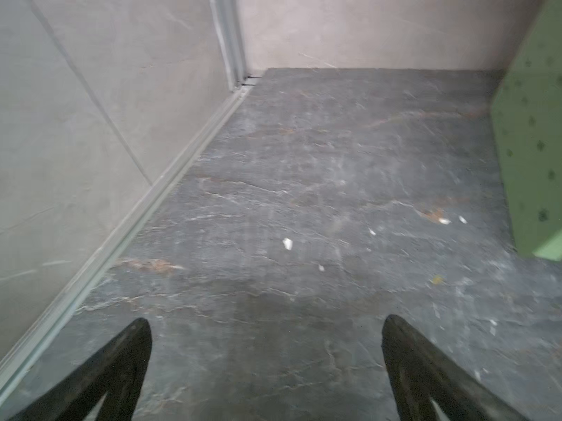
Q1. Camera-to-pixel (521,373) range?
A1. 14.4 cm

Q2. Could you check which is nearer to the camera, pixel (95,289) or pixel (317,140)?
A2. pixel (95,289)

Q3. Check if pixel (459,274) is closer to camera than pixel (445,102). (Y/N)
A3. Y

